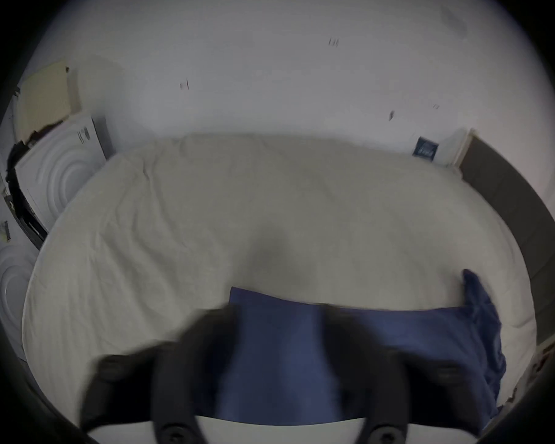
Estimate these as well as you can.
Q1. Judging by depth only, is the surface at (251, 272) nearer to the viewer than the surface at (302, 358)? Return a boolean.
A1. False

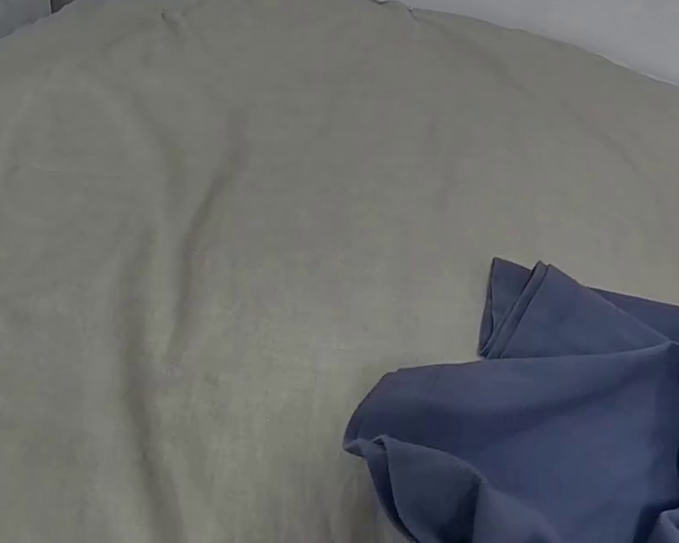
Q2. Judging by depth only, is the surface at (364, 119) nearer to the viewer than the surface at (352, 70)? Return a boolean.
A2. True

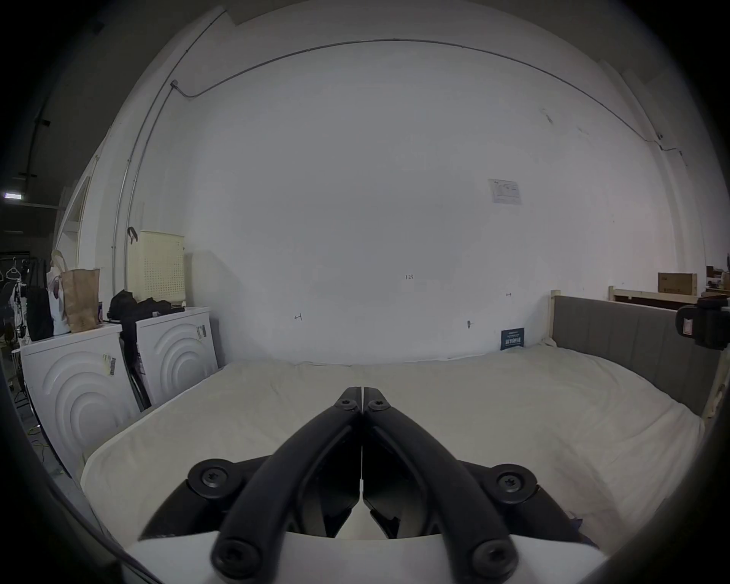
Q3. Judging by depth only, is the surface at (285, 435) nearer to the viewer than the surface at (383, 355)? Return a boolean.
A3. True

